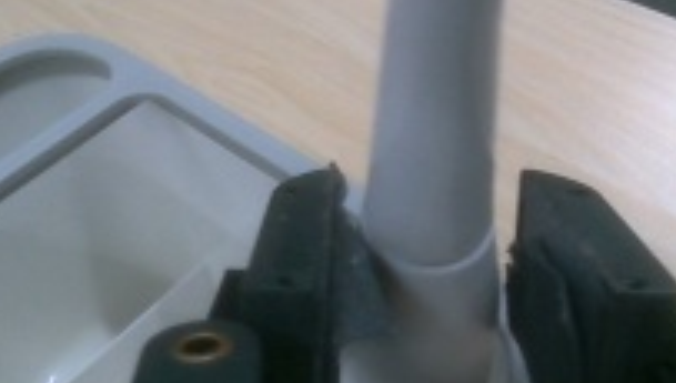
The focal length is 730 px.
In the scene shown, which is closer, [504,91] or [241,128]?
[241,128]

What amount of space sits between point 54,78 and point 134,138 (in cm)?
2.6

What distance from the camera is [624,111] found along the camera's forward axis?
12.12 inches

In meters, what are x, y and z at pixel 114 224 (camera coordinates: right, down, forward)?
(-0.063, 0.009, 0.207)

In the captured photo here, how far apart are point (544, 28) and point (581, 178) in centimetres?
9.6

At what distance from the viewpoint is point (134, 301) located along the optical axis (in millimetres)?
236

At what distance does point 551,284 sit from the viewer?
0.268 ft

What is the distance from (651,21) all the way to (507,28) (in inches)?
2.78

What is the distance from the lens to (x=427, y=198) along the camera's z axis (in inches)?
3.14

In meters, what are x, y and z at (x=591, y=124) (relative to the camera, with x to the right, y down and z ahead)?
(0.108, -0.028, 0.304)

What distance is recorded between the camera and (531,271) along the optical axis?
0.286 ft

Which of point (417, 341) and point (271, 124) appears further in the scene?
point (271, 124)

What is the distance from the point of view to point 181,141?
0.568 feet

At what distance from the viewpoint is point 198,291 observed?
0.220m

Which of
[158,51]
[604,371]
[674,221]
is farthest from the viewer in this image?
[158,51]

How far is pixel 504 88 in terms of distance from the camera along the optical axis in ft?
1.053

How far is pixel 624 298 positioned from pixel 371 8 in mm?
313

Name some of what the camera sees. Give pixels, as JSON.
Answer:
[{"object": "handle", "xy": [441, 31]}]
